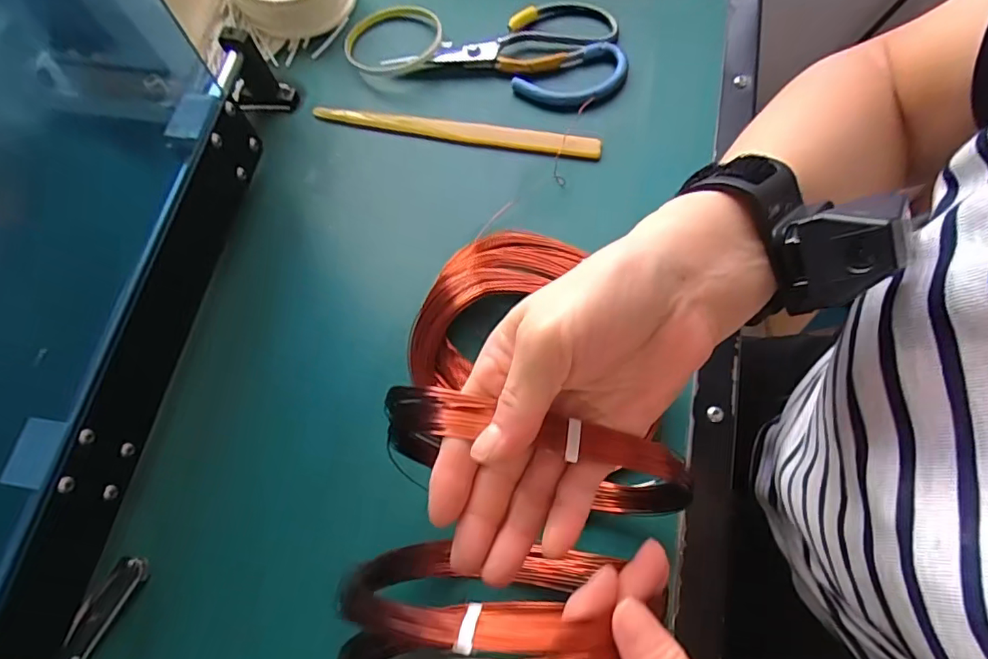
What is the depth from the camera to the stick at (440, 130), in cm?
41.5
